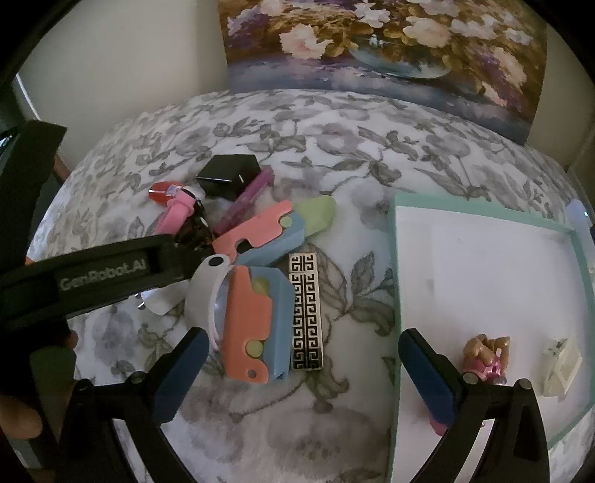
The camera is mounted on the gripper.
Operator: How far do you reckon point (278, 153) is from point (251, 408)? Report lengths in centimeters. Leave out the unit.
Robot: 24.2
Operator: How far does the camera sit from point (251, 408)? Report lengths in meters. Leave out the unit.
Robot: 0.128
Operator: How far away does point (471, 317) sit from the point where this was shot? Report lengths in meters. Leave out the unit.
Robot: 0.135
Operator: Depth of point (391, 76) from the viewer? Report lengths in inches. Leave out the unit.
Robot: 10.1
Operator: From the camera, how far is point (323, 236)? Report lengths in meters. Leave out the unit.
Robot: 0.181
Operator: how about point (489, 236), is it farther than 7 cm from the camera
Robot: yep
